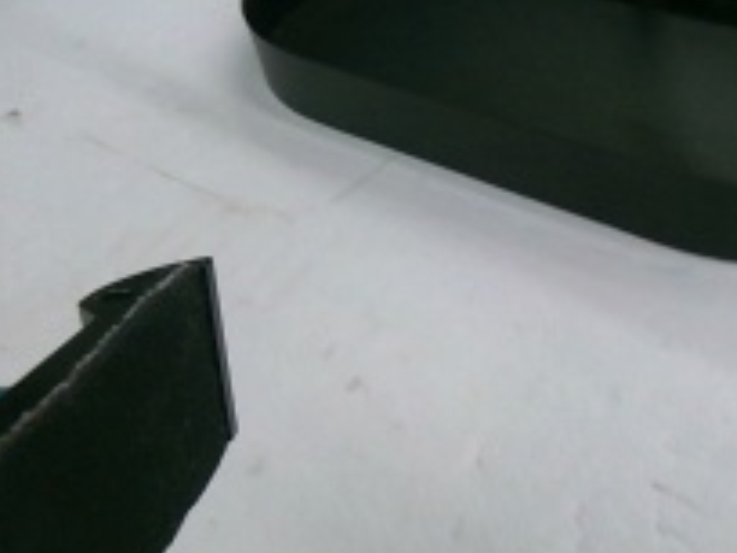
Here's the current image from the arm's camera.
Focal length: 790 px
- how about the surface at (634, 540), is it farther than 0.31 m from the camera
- no
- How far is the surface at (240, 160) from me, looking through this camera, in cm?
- Looks like 30.3 cm.
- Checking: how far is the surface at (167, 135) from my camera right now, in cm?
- Approximately 32.4 cm.
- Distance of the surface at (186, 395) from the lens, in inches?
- Around 3.4 in.
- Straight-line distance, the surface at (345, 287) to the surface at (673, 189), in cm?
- It's about 10.2 cm.
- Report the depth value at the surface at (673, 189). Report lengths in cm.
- Approximately 21.2 cm.
